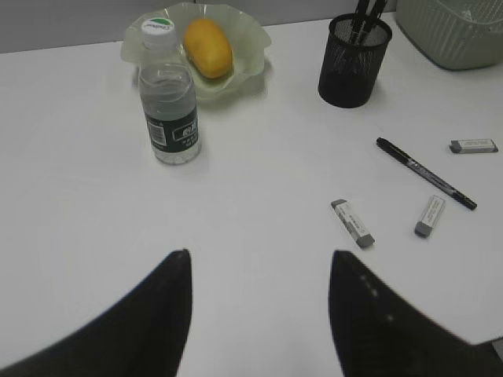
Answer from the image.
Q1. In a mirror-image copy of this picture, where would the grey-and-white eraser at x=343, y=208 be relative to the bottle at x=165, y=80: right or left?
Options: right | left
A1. left

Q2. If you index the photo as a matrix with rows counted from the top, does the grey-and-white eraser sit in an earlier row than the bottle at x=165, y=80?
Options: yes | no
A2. no

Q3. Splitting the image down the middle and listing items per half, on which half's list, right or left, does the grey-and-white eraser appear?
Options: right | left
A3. right

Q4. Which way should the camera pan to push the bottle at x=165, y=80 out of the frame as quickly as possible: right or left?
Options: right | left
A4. right

